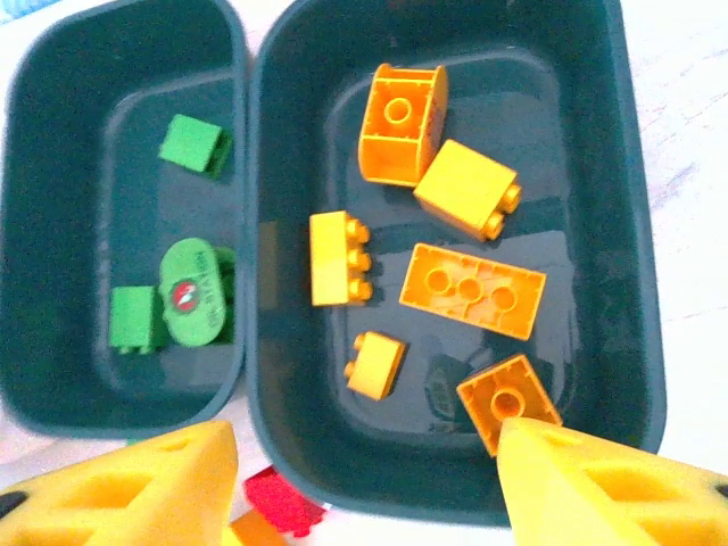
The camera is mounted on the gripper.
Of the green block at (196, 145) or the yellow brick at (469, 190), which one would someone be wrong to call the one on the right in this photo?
the green block

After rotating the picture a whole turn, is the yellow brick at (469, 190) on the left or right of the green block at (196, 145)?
right

